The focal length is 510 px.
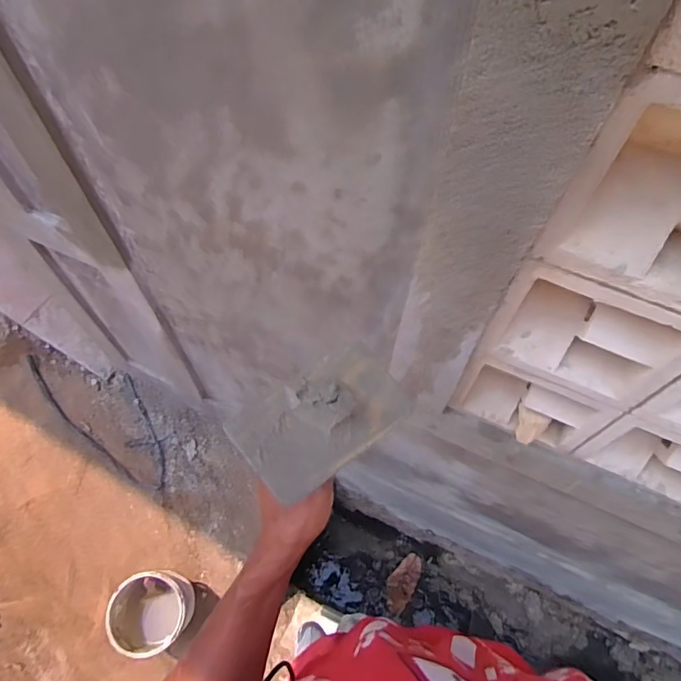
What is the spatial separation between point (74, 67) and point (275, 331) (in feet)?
1.55

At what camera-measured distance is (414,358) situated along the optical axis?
718mm

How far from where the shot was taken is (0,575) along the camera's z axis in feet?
4.07

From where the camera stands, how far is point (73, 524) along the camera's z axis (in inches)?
53.26

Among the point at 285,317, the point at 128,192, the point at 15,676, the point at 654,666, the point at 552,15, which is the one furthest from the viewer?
the point at 654,666

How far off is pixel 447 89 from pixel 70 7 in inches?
14.26

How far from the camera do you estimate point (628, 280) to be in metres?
0.47

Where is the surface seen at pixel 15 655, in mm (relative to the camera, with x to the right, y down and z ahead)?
(-756, 733, 1192)

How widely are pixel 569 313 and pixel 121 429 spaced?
4.215ft

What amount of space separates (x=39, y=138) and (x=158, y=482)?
101.3cm

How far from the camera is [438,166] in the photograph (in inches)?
17.44

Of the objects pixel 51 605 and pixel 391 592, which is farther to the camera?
pixel 391 592

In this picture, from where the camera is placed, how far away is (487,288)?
532mm

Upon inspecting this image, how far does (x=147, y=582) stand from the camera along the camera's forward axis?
1234 millimetres

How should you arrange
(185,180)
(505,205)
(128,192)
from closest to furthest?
(505,205) < (185,180) < (128,192)

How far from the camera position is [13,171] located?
2.620ft

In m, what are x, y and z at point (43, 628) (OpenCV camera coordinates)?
(-0.714, 0.692, 1.235)

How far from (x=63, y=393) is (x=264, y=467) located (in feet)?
4.42

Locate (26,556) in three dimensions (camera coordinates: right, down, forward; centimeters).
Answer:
(-78.6, 54.1, 128.5)

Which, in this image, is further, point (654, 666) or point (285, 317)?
point (654, 666)

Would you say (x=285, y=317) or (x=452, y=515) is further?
(x=452, y=515)

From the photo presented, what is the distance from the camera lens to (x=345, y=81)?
0.42 meters

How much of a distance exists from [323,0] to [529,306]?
1.310ft
